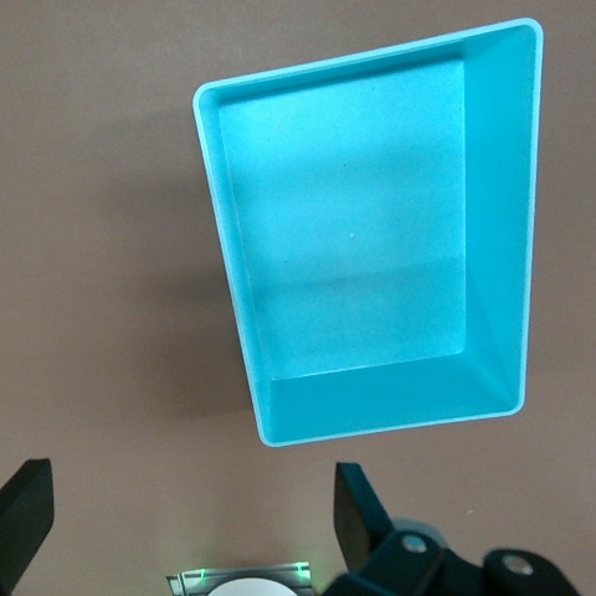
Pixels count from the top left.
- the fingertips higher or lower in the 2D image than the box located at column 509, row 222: lower
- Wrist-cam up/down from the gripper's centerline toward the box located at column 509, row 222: up
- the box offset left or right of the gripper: right 9.5 inches
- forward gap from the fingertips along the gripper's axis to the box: 9.3 inches
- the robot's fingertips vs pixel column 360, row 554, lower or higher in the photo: higher
